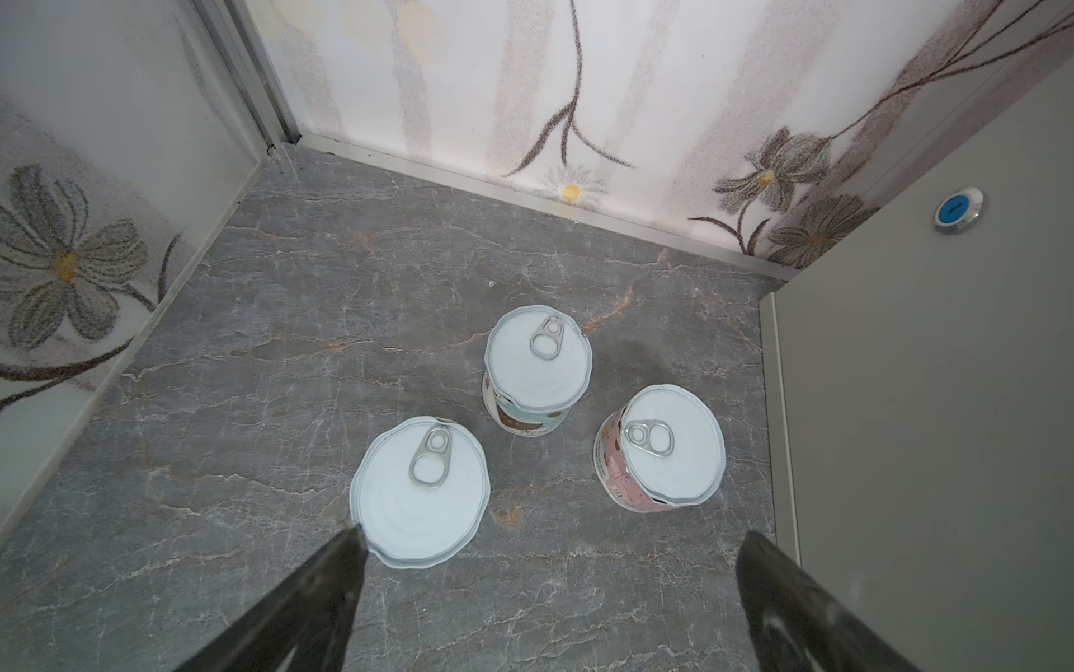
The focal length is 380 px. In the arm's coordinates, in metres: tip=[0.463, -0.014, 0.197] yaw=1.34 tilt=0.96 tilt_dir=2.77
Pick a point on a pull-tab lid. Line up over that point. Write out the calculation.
Pull-tab lid: pixel (419, 486)
Going straight down, the gripper lands at: (489, 545)
Error right in the picture ≈ -0.045 m
Error up in the picture ≈ 0.027 m
Picture right, in the arm's axes = (cos(yaw), sin(yaw)) = (cos(1.34), sin(1.34)) = (0.229, 0.973)
Picture up, in the arm's axes = (-sin(yaw), cos(yaw)) = (-0.973, 0.229)
Move = error right * picture right + error up * picture up = -0.045 * (0.229, 0.973) + 0.027 * (-0.973, 0.229) = (-0.037, -0.038) m
Goal = tip + move = (0.463, -0.014) + (-0.037, -0.038) = (0.426, -0.052) m
Length of the move = sqrt((-0.037)^2 + (-0.038)^2) = 0.053 m
Already lined up (within 0.02 m)? 0.053 >= 0.02, so no
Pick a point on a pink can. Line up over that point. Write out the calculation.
Pink can: pixel (658, 446)
Going straight down, the gripper lands at: (489, 545)
Error right in the picture ≈ 0.102 m
Error up in the picture ≈ 0.053 m
Picture right, in the arm's axes = (cos(yaw), sin(yaw)) = (cos(1.34), sin(1.34)) = (0.229, 0.973)
Picture up, in the arm's axes = (-sin(yaw), cos(yaw)) = (-0.973, 0.229)
Move = error right * picture right + error up * picture up = 0.102 * (0.229, 0.973) + 0.053 * (-0.973, 0.229) = (-0.028, 0.111) m
Goal = tip + move = (0.463, -0.014) + (-0.028, 0.111) = (0.435, 0.097) m
Length of the move = sqrt((-0.028)^2 + 0.111^2) = 0.114 m
Already lined up (within 0.02 m)? 0.114 >= 0.02, so no
